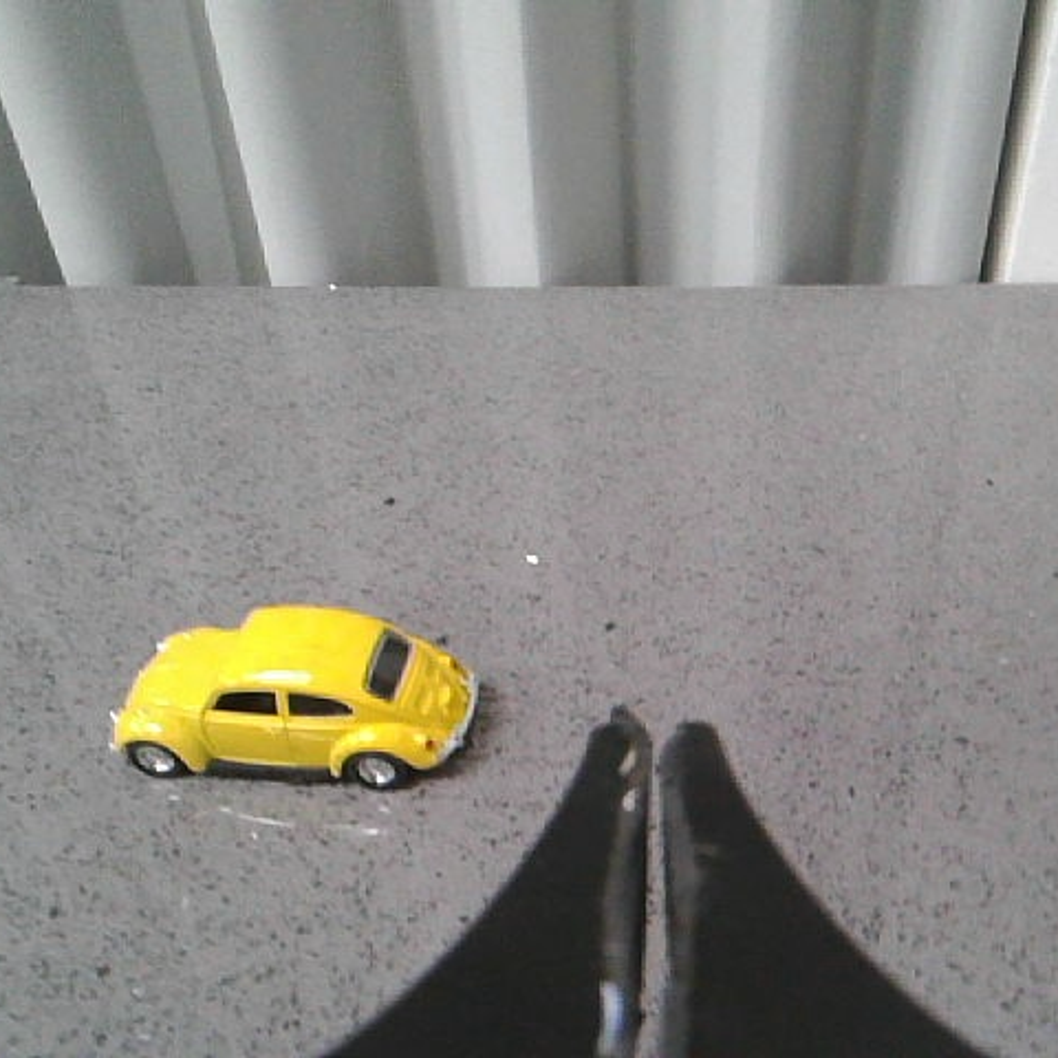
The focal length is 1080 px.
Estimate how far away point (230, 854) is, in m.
0.317
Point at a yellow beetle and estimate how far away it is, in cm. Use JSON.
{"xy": [320, 688], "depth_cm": 32.0}
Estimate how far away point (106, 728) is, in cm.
35.7
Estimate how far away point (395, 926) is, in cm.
29.7
